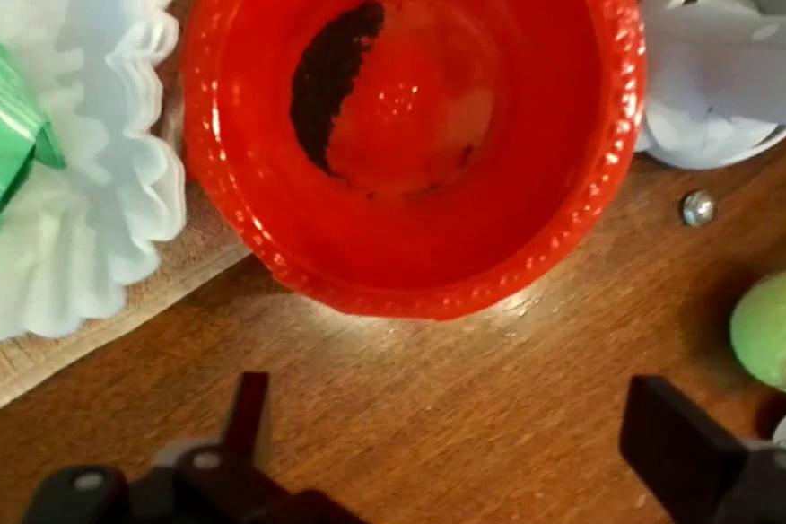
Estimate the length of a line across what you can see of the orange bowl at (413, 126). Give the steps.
Real span ≈ 14.7 cm
Edges: (188, 159), (630, 159)
Span in pixels = 630 - 188 = 442 px
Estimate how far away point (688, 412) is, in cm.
13.4
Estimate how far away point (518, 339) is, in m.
0.328
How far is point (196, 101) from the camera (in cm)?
21.6
